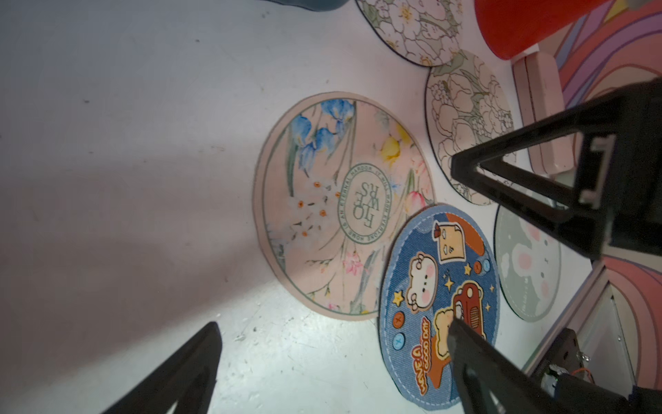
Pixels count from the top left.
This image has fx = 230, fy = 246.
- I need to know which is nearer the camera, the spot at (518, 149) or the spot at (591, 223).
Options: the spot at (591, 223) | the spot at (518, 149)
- the spot at (591, 223)
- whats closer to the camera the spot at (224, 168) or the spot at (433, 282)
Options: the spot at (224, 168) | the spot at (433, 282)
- the spot at (224, 168)
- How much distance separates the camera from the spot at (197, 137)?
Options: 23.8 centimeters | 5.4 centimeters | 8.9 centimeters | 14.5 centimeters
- 14.5 centimeters
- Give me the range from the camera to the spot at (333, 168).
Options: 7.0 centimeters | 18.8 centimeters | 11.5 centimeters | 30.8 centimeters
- 18.8 centimeters
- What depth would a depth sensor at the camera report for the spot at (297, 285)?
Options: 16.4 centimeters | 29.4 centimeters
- 16.4 centimeters
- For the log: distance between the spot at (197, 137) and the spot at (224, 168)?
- 2.3 centimeters
